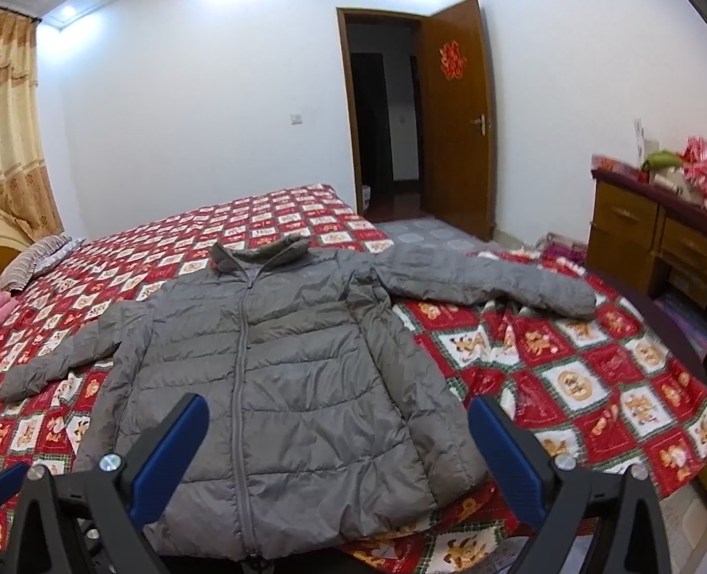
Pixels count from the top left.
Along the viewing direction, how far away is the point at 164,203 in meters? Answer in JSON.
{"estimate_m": 2.11}
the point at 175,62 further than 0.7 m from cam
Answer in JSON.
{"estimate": true}
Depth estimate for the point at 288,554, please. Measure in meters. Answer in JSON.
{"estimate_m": 0.18}
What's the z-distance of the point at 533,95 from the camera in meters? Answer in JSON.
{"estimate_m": 1.42}
